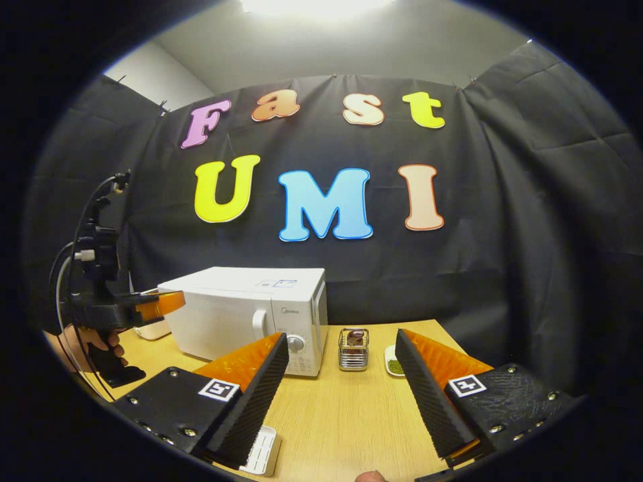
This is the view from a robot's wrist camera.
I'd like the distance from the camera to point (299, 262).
Approximately 77.8 cm
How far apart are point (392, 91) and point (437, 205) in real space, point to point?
Approximately 70.7 cm
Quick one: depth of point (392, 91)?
Approximately 78.6 cm
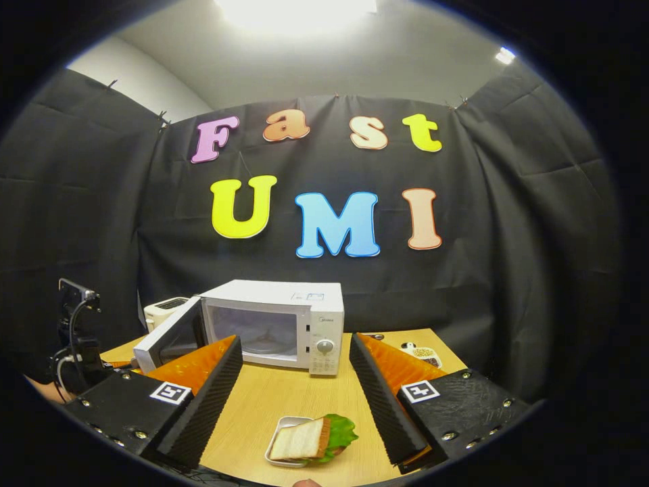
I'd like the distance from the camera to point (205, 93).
Approximately 172.0 cm
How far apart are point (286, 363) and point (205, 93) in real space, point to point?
Approximately 300.5 cm
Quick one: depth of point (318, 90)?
Approximately 198.8 cm
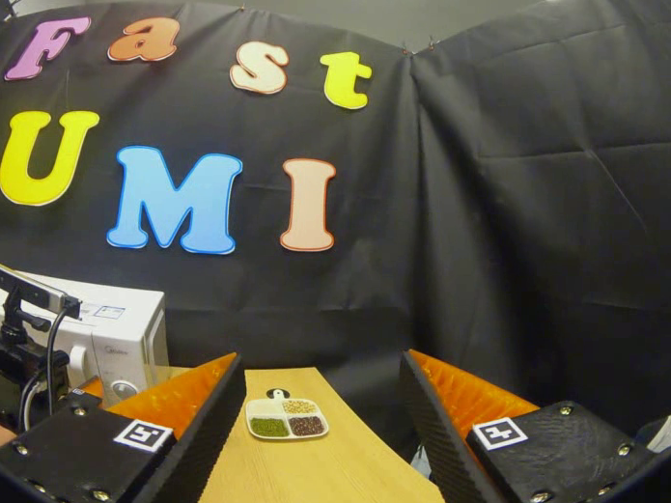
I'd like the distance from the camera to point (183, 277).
Approximately 73.5 cm
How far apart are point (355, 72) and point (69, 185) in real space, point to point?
Approximately 101.0 cm
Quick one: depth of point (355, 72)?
Approximately 93.1 cm
